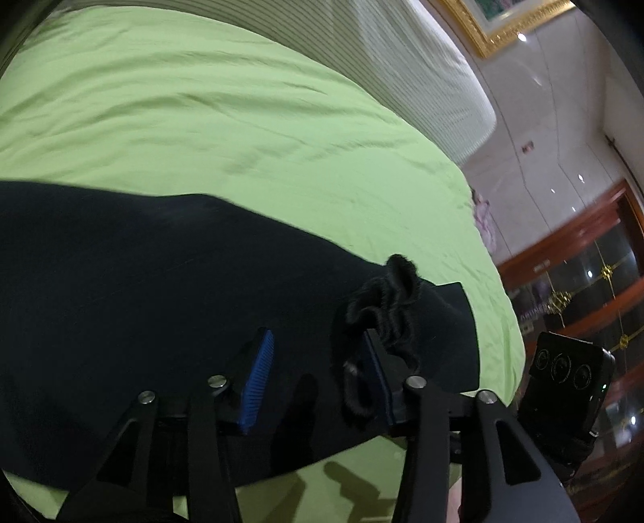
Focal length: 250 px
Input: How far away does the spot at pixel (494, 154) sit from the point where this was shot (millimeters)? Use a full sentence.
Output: The camera sees the spot at pixel (494, 154) at a depth of 1050 mm.
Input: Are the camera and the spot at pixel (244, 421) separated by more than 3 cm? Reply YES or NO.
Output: YES.
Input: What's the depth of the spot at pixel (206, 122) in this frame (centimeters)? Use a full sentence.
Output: Along the camera's viewing axis, the spot at pixel (206, 122) is 18.2 cm out.
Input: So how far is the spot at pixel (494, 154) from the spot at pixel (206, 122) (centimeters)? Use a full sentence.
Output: The distance separating the spot at pixel (494, 154) and the spot at pixel (206, 122) is roughly 150.9 cm.
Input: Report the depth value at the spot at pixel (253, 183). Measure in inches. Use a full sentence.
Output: From the viewpoint of this photo, the spot at pixel (253, 183) is 7.5 in away.
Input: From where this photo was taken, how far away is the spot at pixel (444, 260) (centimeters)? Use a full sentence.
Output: The distance from the camera to the spot at pixel (444, 260) is 35.4 cm.
